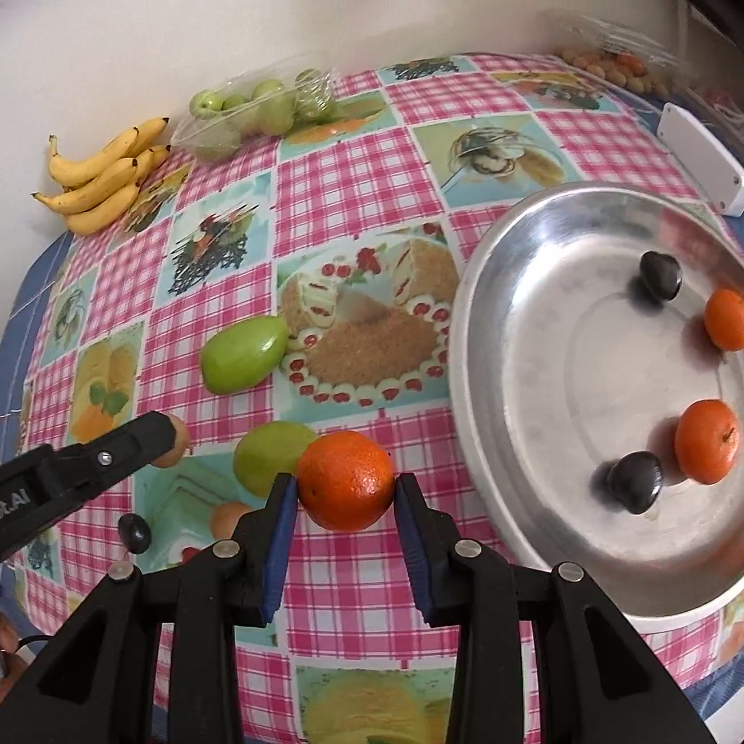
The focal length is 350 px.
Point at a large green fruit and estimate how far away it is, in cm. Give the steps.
Position in the image: (246, 349)
Opposite edges: (201, 369), (287, 339)
Span in the image = √((287 - 201)² + (369 - 339)²) = 91 px
Actual span ≈ 5.1 cm
Depth = focal length · actual span / span in the image = 350 · 5.1 / 91 = 19.6 cm
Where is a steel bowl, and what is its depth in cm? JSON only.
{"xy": [570, 370], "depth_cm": 15.0}
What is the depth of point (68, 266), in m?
0.394
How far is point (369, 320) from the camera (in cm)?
19.5
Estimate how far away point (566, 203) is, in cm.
14.5
